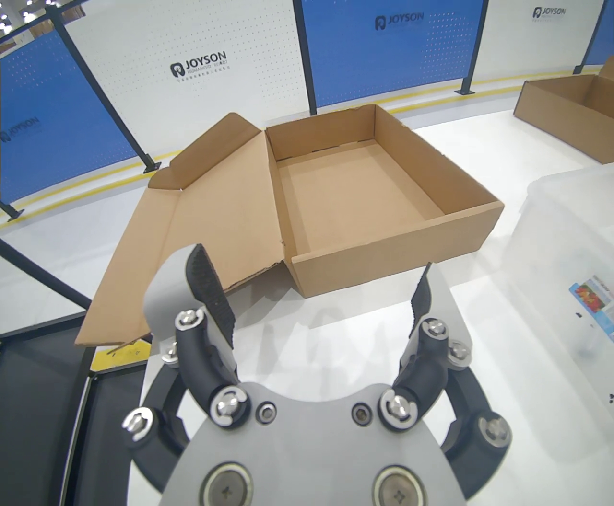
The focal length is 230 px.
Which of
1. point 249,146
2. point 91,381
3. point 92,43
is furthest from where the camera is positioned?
point 92,43

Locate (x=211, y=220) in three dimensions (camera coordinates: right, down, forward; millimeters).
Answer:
(-131, -47, 323)

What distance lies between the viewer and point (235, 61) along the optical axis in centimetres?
146.7

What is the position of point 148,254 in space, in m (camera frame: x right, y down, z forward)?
(-0.234, 0.000, 0.338)

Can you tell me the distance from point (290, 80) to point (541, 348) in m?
2.00

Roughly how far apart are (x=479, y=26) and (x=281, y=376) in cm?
260.2

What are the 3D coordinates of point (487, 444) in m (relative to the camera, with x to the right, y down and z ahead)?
(0.053, 0.055, 0.060)

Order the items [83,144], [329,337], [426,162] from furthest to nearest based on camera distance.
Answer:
1. [83,144]
2. [426,162]
3. [329,337]

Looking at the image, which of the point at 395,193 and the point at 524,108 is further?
the point at 524,108

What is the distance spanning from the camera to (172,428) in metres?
0.07

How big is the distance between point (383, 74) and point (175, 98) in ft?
5.07

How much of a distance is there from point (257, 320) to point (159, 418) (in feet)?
0.57

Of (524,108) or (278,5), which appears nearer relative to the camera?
(524,108)

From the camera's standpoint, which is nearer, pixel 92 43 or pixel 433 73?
pixel 92 43

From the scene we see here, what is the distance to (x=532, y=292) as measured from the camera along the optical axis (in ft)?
0.65

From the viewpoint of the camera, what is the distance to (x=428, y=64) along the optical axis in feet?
5.73

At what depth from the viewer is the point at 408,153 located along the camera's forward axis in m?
0.34

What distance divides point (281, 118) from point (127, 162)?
1211mm

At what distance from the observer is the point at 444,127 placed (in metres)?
0.44

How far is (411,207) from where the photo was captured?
1.013 ft

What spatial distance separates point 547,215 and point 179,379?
0.26m

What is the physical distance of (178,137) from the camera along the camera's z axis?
5.431 ft

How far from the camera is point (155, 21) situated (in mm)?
1224
